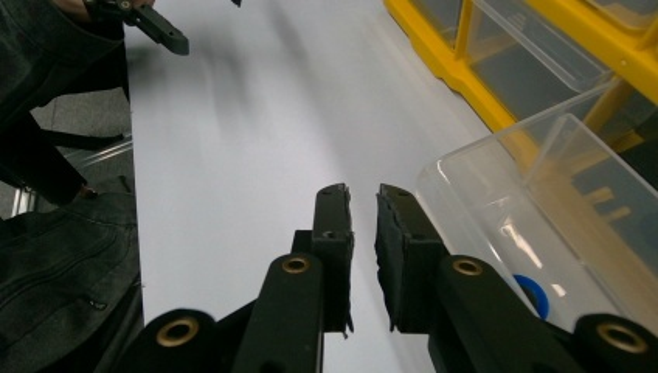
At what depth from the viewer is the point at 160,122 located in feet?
1.165

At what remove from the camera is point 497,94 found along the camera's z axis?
0.255 metres

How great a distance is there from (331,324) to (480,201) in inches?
7.84

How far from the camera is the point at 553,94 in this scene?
20.2 cm

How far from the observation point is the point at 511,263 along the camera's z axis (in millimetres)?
222

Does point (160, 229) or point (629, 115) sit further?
point (160, 229)

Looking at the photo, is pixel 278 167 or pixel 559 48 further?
pixel 278 167

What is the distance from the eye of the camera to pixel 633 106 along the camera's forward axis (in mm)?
178

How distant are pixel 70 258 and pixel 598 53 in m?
0.429

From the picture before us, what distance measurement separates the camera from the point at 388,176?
27.2 centimetres

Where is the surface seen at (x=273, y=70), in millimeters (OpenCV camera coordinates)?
(-57, -125, 360)

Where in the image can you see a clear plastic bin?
(545,226)

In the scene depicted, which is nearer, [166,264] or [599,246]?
[599,246]

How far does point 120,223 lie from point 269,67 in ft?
0.755

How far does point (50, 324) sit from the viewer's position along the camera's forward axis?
28.4 centimetres

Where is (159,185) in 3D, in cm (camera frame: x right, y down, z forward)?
(-15.7, -0.2, 31.4)

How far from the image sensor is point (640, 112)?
18.7 centimetres

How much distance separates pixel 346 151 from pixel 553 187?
0.500ft
